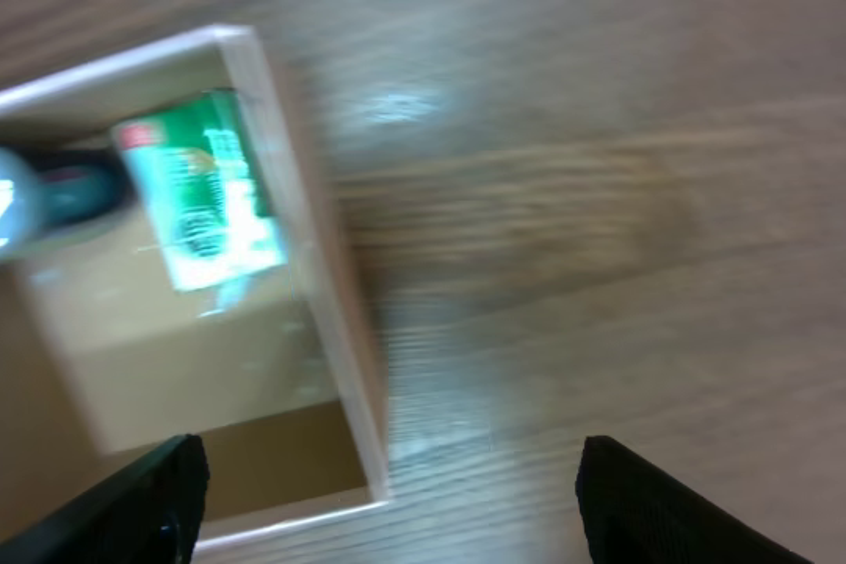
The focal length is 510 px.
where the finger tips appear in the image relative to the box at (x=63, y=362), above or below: below
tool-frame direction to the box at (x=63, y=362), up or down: down
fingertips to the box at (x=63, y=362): 27.8 cm
